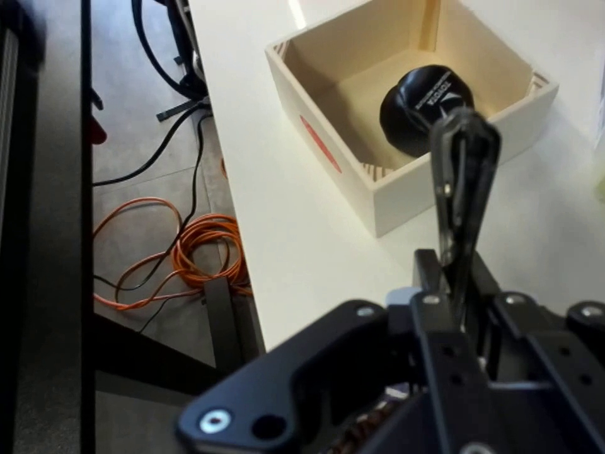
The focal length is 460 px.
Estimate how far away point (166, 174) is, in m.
1.382
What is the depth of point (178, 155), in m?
1.410
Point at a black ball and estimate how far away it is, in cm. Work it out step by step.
Position in the image: (431, 90)
Edges: (388, 140), (456, 74)
Span in pixels = sqrt((456 - 388)**2 + (140 - 74)**2) = 95 px
Real span ~ 5.9 cm
Depth = focal length * real span / span in pixels = 460 * 5.9 / 95 = 28.6 cm
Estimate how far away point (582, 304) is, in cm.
12.4
